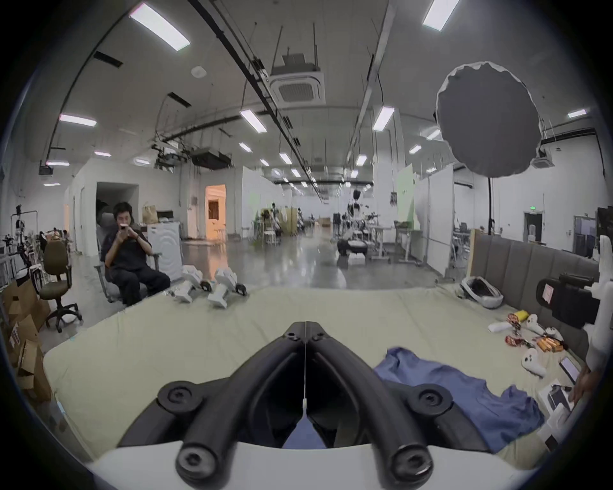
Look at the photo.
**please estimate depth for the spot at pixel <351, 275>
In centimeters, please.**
Approximately 286.3 centimeters

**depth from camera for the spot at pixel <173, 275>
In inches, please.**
Approximately 83.0 inches

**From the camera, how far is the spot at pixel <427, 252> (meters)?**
Approximately 3.070 meters

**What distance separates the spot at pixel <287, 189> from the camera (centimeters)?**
Approximately 738.0 centimeters

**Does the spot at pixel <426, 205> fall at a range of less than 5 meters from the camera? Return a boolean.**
True

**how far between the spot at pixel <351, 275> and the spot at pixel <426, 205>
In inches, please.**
Approximately 83.9 inches

